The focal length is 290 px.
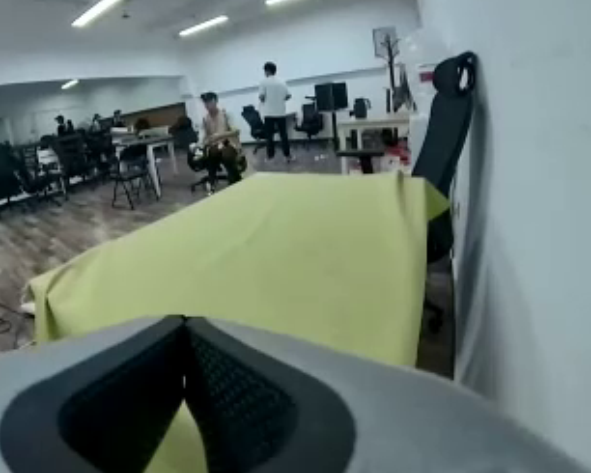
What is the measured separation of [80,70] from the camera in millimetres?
3844

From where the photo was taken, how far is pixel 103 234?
95.87 inches

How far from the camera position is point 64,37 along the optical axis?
3.323 meters

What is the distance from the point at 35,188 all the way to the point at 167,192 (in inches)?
79.57

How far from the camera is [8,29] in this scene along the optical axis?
2331 millimetres

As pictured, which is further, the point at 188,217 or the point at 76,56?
the point at 76,56

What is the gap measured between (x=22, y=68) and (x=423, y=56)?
556.4 centimetres

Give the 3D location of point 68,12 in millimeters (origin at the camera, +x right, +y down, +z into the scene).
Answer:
(-3943, -4121, 3207)

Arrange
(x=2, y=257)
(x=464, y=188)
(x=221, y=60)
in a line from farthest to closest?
(x=221, y=60)
(x=2, y=257)
(x=464, y=188)

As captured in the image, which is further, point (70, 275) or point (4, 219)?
point (4, 219)

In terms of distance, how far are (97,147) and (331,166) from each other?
4.185 meters

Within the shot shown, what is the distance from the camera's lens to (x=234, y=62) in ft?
18.263

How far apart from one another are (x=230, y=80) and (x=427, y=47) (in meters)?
5.239

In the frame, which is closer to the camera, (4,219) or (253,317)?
(253,317)

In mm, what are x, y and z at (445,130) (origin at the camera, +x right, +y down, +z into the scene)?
(632, -399, 1163)

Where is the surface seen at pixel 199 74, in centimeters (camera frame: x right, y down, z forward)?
(-202.9, -372.3, 575.4)

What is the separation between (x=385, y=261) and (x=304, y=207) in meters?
0.307

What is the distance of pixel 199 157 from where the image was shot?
10.968 ft

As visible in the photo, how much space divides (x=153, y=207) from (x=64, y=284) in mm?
3034

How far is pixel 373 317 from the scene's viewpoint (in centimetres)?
41.8

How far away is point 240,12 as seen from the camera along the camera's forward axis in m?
4.907

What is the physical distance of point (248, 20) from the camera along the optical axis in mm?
5072

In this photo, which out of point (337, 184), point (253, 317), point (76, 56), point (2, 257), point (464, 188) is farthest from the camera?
point (76, 56)
